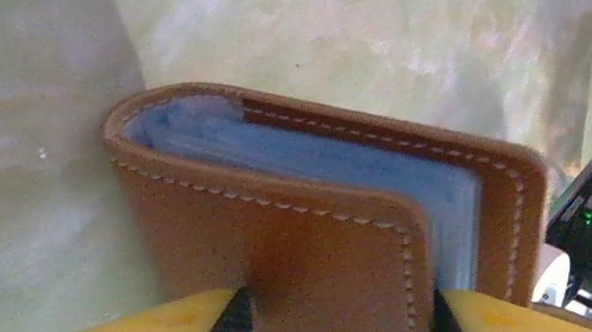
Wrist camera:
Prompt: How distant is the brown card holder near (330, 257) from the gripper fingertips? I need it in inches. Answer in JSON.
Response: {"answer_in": 0.4}

